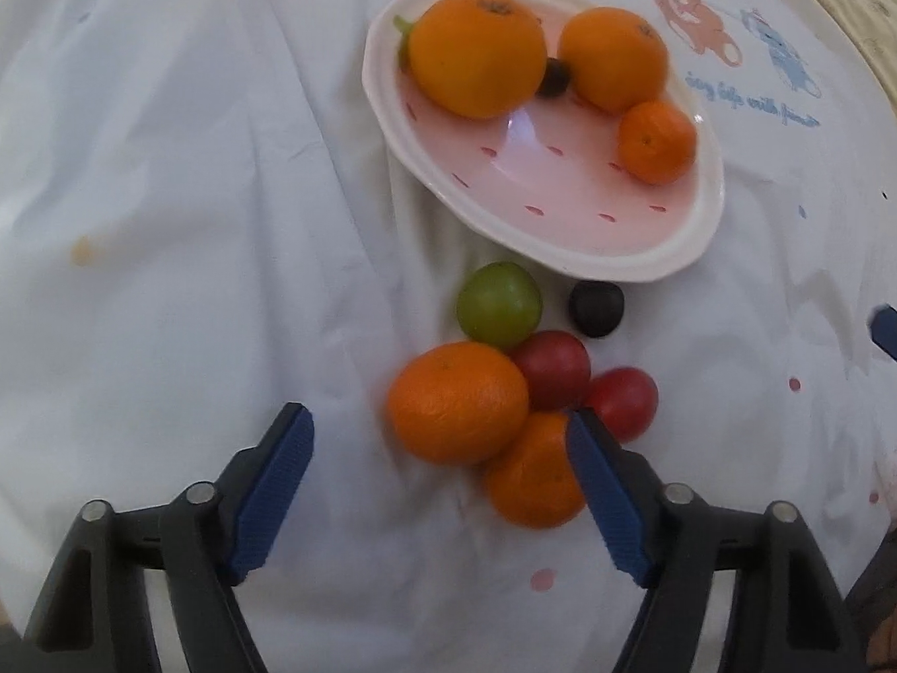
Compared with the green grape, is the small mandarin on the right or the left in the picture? right
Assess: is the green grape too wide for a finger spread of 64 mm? No.
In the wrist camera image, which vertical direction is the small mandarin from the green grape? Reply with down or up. up
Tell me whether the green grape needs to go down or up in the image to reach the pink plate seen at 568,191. up
